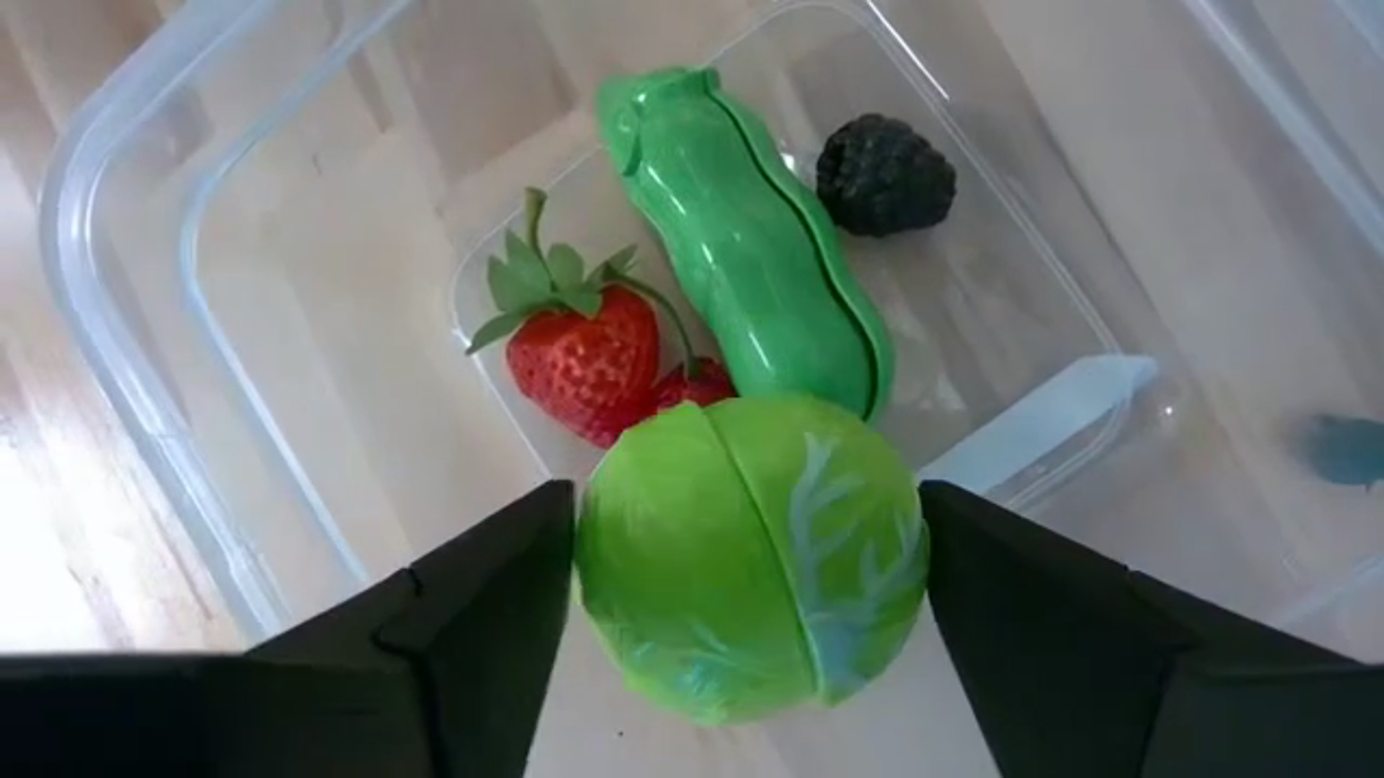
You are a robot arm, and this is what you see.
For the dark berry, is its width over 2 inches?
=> no
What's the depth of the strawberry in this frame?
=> 5 inches
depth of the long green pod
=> 5 inches
